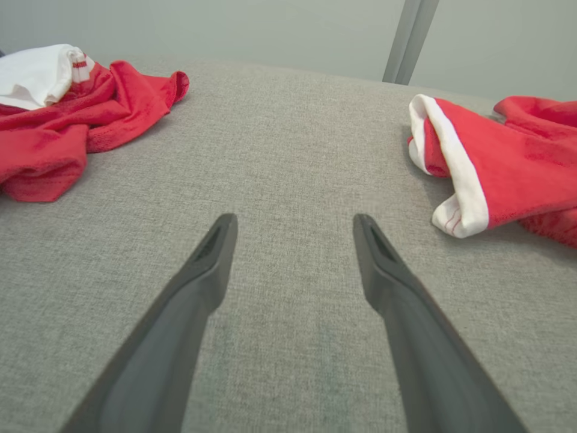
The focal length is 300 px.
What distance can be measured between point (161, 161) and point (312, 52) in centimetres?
57.2

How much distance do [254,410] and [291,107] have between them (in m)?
0.249

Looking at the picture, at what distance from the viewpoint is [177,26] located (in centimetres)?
63.1

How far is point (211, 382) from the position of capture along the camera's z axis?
128mm

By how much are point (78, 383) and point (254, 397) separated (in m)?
0.076

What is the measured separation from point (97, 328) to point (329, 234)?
0.427 ft

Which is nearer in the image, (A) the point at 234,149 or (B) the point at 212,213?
(B) the point at 212,213

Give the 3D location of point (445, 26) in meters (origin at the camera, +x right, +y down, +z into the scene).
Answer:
(0.335, -0.406, 0.602)

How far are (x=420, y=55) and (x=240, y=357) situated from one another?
2.437 ft

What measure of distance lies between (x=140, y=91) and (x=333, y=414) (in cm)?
26.3

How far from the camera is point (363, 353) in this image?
14.1 cm

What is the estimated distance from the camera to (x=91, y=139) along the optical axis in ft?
0.683

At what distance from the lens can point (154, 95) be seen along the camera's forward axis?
24.0 cm

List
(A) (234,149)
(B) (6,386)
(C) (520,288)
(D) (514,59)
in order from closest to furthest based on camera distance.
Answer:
(B) (6,386) → (C) (520,288) → (A) (234,149) → (D) (514,59)

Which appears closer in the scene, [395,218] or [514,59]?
[395,218]

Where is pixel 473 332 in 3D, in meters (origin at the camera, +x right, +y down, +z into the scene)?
(0.094, 0.059, 0.149)

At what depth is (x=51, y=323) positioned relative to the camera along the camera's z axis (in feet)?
0.445

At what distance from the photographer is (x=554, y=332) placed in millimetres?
152

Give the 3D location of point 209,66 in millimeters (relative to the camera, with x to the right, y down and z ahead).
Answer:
(-98, -186, 354)

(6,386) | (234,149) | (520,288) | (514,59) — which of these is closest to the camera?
(6,386)

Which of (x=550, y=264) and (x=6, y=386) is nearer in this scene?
(x=6, y=386)

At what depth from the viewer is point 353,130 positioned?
0.859 ft

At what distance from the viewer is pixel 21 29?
2.139 feet
